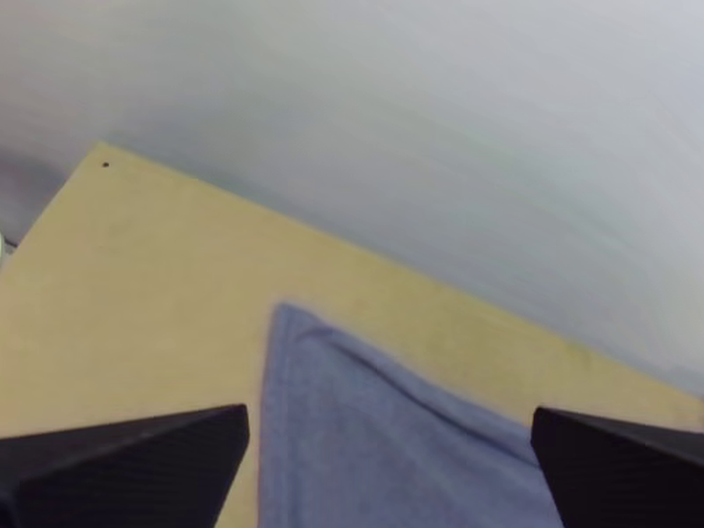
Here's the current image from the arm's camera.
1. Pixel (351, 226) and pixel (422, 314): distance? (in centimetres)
15.3 cm
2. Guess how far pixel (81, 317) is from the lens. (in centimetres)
33.6 cm
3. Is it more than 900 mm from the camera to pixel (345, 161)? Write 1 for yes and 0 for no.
0
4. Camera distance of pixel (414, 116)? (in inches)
18.0 in
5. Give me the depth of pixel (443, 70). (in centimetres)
41.6 cm
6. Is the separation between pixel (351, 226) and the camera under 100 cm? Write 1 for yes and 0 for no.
1
